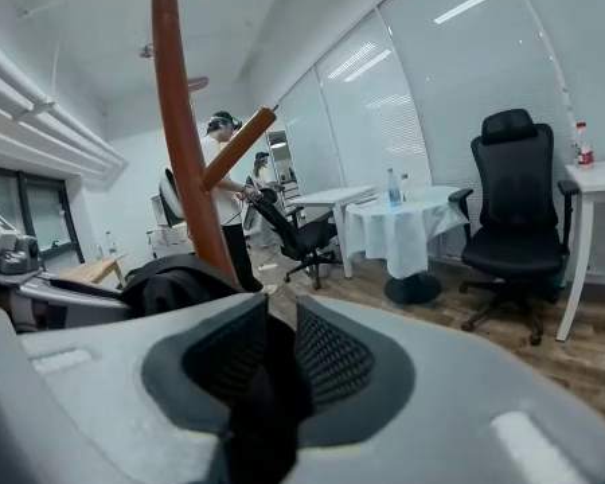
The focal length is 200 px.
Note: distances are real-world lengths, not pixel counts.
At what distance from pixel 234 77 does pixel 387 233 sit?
13.889 ft

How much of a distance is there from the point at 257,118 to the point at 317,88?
267.7 cm

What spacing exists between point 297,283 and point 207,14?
3.513 meters

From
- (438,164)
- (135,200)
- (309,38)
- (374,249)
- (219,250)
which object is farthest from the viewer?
(135,200)

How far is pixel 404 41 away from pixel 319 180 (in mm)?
1991

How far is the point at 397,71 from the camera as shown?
130.2 cm

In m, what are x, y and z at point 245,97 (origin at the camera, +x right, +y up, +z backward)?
(-1.165, 3.010, -3.446)

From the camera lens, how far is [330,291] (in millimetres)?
1891

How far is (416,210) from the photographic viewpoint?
1018 mm

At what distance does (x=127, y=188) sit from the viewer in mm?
2737

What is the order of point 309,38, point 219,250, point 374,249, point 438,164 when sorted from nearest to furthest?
point 219,250 → point 374,249 → point 438,164 → point 309,38

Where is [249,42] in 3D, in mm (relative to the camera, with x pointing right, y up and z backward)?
(-787, 3171, -2202)

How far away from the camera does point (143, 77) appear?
198.3cm

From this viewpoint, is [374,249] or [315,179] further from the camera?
[315,179]

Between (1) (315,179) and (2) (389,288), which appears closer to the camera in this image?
(2) (389,288)

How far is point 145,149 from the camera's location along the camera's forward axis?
2749 mm

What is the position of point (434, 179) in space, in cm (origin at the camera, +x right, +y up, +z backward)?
(112.6, 47.4, -152.1)

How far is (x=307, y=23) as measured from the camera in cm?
165.3

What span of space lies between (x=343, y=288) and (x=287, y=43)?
3328mm

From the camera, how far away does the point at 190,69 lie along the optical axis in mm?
2356

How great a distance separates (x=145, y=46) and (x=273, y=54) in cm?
201.0

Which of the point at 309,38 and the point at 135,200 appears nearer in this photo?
the point at 309,38

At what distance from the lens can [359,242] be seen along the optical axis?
128.3 centimetres
